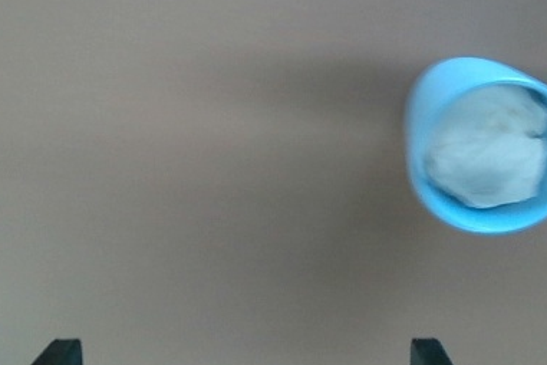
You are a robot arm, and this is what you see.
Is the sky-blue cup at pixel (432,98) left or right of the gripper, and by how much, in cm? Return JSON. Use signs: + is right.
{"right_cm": 8.7}

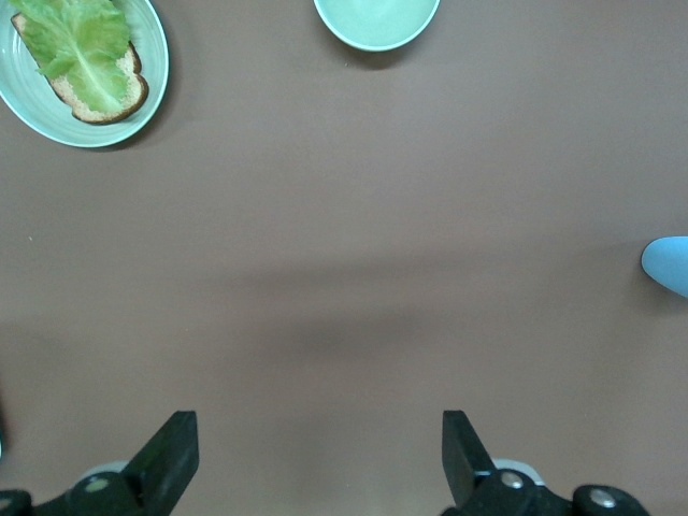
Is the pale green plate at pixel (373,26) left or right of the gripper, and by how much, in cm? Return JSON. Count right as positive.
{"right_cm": 3.9}

